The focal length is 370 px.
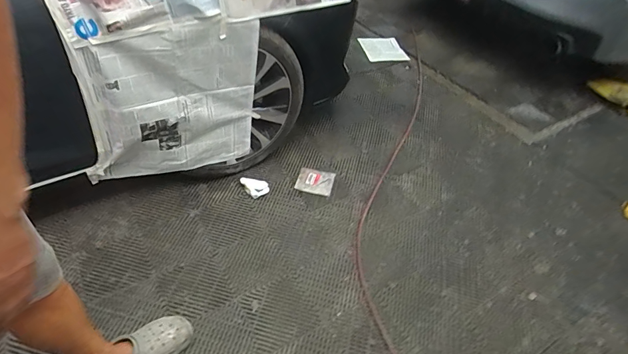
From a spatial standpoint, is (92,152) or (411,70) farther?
(411,70)

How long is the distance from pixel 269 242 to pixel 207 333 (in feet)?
1.205

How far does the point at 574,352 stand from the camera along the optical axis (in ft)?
3.688

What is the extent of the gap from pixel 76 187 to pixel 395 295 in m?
1.221

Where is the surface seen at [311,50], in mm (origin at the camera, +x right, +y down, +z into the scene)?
(-8, -485, 1434)

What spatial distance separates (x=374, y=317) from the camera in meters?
1.171

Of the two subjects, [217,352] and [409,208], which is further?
[409,208]

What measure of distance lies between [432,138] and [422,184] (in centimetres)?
32.7

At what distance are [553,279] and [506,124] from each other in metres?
1.076

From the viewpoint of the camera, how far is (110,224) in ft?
4.373

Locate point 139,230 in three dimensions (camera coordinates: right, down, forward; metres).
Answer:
(-0.625, 0.192, 1.336)

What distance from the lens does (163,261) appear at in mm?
1261

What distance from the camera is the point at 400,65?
2.319m

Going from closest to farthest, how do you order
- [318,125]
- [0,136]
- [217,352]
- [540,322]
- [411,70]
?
[0,136], [217,352], [540,322], [318,125], [411,70]

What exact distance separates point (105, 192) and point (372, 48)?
1.731 metres

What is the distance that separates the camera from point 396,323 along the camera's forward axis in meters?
1.190

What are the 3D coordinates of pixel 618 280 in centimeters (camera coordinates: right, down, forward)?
(110.1, 37.4, 134.0)

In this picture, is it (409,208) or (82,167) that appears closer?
(82,167)

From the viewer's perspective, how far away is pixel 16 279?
1.365ft

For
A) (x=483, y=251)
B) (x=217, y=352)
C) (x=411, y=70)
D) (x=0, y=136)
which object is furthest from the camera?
(x=411, y=70)

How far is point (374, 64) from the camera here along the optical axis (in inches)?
92.32

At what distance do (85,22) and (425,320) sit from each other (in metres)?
1.279

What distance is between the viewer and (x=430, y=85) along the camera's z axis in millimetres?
2100
